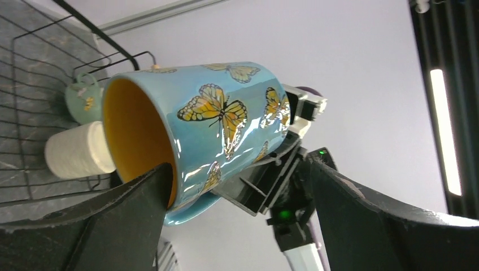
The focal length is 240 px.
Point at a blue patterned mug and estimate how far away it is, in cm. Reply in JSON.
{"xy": [198, 118], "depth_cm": 12.6}
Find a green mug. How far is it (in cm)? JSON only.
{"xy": [83, 93], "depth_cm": 50.7}
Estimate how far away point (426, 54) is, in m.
1.996
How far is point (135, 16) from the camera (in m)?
0.724
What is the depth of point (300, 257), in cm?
39.9
